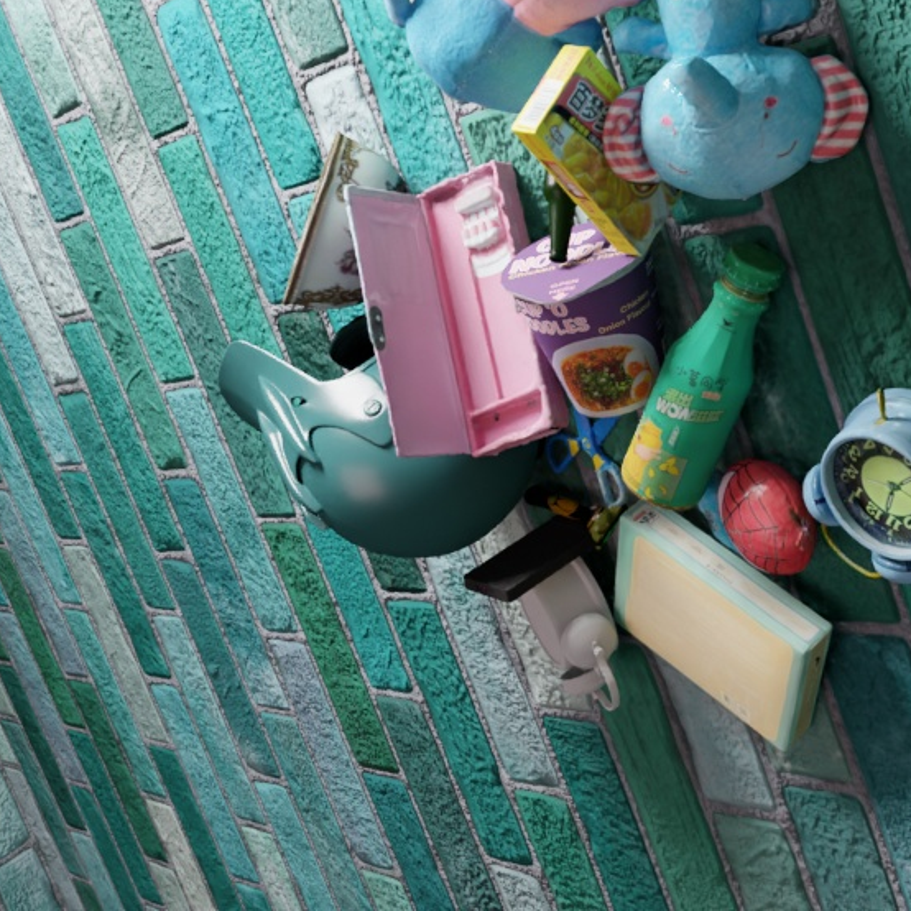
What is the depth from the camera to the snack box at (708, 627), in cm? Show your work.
Edges: (614, 541), (816, 700)
Actual span across the line of sight ≈ 21.1 cm
Span in pixels = √((816 - 614)² + (700 - 541)²) = 257 px
Focal length ≈ 1510 px
Depth = focal length · actual span / span in pixels = 1510 · 21.1 / 257 = 124.0 cm
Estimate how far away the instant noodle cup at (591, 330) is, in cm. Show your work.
Edges: (546, 237), (635, 413)
Actual span across the line of sight ≈ 15.2 cm
Span in pixels = √((635 - 546)² + (413 - 237)²) = 197 px
Depth = focal length · actual span / span in pixels = 1510 · 15.2 / 197 = 116.5 cm
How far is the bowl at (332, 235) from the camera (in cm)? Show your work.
Edges: (350, 136), (294, 308)
Actual span across the line of sight ≈ 16.0 cm
Span in pixels = √((350 - 294)² + (308 - 136)²) = 181 px
Depth = focal length · actual span / span in pixels = 1510 · 16.0 / 181 = 133.5 cm
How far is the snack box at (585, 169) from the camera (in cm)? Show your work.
Edges: (541, 78), (662, 226)
Actual span across the line of sight ≈ 13.5 cm
Span in pixels = √((662 - 541)² + (226 - 78)²) = 191 px
Depth = focal length · actual span / span in pixels = 1510 · 13.5 / 191 = 106.7 cm
